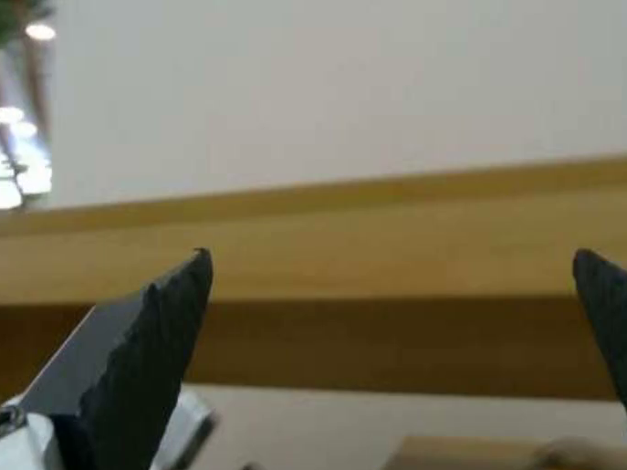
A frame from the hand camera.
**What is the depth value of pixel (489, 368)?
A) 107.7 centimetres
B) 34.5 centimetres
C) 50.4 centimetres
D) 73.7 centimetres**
D)

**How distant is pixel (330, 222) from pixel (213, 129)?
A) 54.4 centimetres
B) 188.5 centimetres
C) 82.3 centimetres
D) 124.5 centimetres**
C)

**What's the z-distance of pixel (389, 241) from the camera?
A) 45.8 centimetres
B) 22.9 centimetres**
A)

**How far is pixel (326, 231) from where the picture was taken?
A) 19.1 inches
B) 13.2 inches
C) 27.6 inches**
A)

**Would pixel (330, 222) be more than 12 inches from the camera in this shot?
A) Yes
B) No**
A)

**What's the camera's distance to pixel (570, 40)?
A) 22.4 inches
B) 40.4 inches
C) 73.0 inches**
B)

